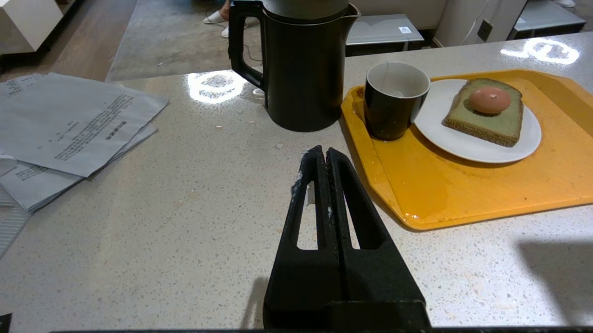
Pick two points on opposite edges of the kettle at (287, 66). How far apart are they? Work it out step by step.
Physical size ≈ 18.2 cm
Edge pixels: (231, 66), (344, 66)
Size in the image = 344 − 231 = 113 px
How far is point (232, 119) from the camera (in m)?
0.52
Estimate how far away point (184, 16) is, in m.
2.52
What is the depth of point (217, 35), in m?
2.30
